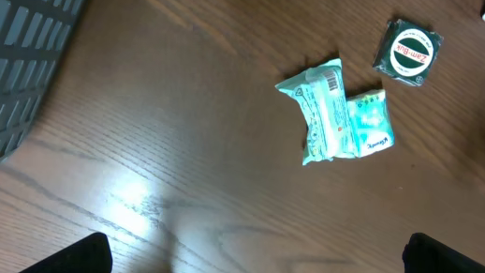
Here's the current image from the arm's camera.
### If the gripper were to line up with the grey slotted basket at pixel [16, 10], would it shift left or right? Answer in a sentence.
The lateral correction needed for the grey slotted basket is to the left.

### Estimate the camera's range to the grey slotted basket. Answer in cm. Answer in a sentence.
The grey slotted basket is at a depth of 20 centimeters.

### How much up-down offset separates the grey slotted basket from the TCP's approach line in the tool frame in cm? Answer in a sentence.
To line the gripper up with the grey slotted basket in its own frame, it must move 6 centimeters up.

